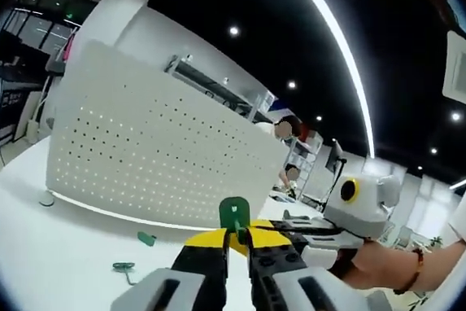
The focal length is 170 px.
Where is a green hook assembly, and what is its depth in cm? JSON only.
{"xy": [234, 214], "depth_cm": 13.1}
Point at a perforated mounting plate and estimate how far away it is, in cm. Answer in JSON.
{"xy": [149, 153], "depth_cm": 36.0}
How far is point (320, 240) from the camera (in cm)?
12.2
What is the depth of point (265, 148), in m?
0.56
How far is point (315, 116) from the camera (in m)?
4.60
